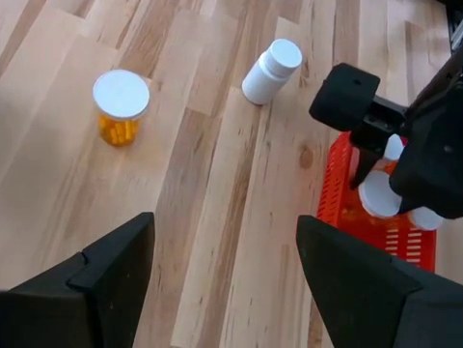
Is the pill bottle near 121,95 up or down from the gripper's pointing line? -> up
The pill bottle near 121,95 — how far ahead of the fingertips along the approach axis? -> 6.5 in
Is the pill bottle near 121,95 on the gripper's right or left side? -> left
